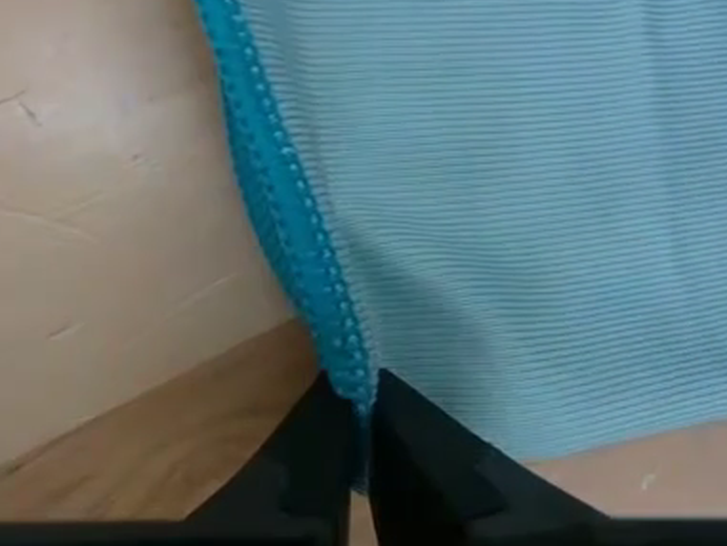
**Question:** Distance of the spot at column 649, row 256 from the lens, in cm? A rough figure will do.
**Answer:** From the viewpoint of this photo, the spot at column 649, row 256 is 13 centimeters away.

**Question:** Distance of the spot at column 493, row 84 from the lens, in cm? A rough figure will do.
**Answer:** From the viewpoint of this photo, the spot at column 493, row 84 is 12 centimeters away.

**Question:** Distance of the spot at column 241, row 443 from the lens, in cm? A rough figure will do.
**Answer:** From the viewpoint of this photo, the spot at column 241, row 443 is 10 centimeters away.

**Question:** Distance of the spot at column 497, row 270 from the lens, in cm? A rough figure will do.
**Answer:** From the viewpoint of this photo, the spot at column 497, row 270 is 12 centimeters away.

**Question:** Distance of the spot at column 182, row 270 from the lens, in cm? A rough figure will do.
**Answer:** From the viewpoint of this photo, the spot at column 182, row 270 is 10 centimeters away.

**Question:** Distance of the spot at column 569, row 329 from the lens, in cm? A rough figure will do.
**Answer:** From the viewpoint of this photo, the spot at column 569, row 329 is 12 centimeters away.

